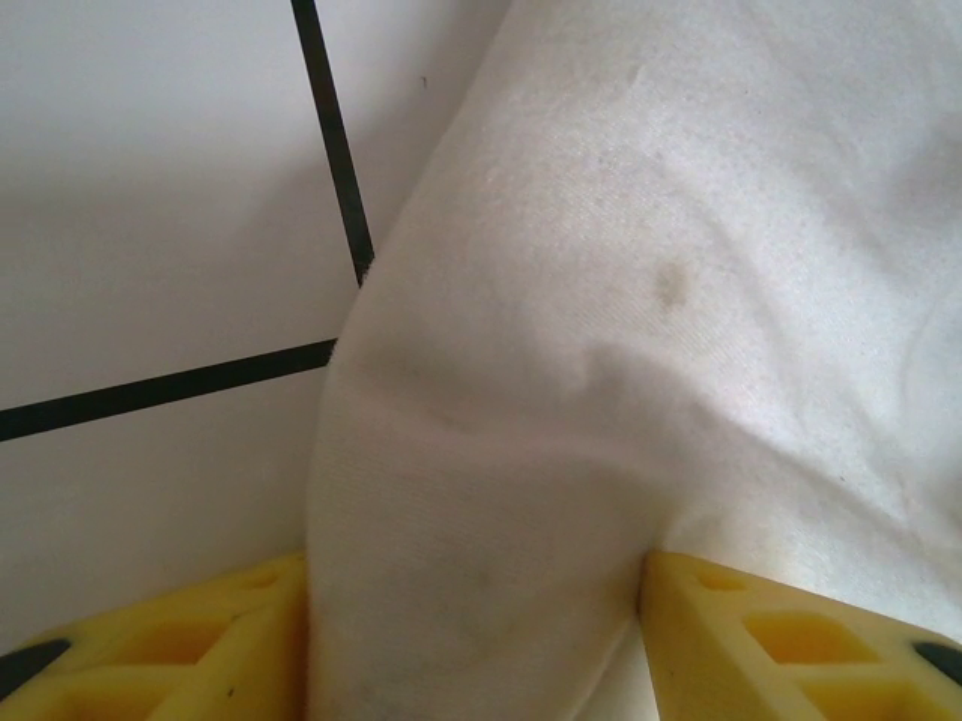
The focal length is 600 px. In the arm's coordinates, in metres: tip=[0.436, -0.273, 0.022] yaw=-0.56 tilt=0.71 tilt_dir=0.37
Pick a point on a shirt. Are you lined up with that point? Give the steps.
Shirt: pixel (602, 376)
Where the gripper would land if lowered straight down: (480, 577)
Gap right in the image: about 0.026 m
Gap up in the image: about 0.033 m
Image right, in the arm's axes = (cos(yaw), sin(yaw)) = (cos(-0.56), sin(-0.56)) = (0.847, -0.531)
Image up, in the arm's axes = (-sin(yaw), cos(yaw)) = (0.531, 0.847)
Move = gap right * image right + gap up * image up = 0.026 * (0.847, -0.531) + 0.033 * (0.531, 0.847) = (0.040, 0.014) m
Goal = tip + move = (0.436, -0.273) + (0.040, 0.014) = (0.476, -0.259) m
Distance to move = sqrt(0.040^2 + 0.014^2) = 0.042 m
Lined up (within 0.02 m)? 0.042 >= 0.02, so no
